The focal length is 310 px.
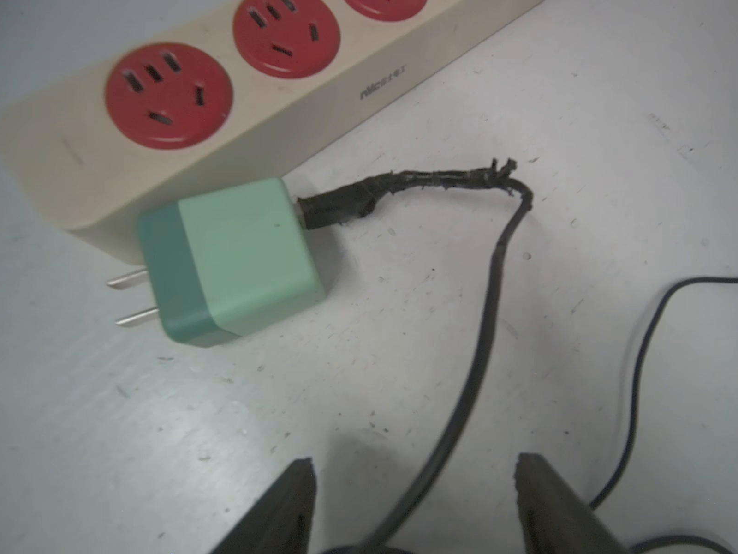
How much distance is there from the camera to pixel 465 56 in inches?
6.30

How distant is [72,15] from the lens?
0.467 feet

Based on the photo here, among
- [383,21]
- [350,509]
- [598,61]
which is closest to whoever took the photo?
[350,509]

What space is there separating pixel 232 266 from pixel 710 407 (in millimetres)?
200

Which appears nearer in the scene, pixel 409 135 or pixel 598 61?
pixel 409 135

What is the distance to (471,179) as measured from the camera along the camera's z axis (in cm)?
12.5

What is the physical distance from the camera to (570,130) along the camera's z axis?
0.154 m

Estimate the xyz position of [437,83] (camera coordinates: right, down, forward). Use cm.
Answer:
(3.5, -8.9, 15.3)

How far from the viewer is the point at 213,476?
10.4 cm

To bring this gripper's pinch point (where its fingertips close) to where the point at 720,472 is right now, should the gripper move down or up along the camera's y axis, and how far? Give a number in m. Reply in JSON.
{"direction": "down", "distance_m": 0.022}

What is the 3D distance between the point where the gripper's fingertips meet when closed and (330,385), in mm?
36

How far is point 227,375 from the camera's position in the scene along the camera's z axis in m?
0.112

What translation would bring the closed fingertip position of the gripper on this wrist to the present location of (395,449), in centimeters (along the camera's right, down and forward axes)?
(-0.1, 0.5, 1.7)

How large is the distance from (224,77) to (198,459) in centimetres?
11.9

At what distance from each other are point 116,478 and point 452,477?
0.365ft

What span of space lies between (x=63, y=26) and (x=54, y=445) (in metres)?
0.154

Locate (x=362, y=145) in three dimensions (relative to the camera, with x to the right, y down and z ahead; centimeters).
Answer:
(-0.2, -5.5, 14.0)

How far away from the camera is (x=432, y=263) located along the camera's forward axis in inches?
5.08

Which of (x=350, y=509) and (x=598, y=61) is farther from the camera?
(x=598, y=61)

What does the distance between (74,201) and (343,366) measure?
93 millimetres

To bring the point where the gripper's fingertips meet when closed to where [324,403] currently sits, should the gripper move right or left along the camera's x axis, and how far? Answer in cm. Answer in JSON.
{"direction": "left", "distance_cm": 2.7}

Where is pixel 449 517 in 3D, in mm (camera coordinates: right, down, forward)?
(29, 79, 105)

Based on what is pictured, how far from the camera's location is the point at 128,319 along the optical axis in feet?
0.373

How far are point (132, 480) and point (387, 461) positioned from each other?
83 millimetres

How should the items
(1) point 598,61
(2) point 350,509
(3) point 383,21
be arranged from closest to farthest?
(2) point 350,509
(3) point 383,21
(1) point 598,61

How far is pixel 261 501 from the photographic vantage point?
0.072 meters
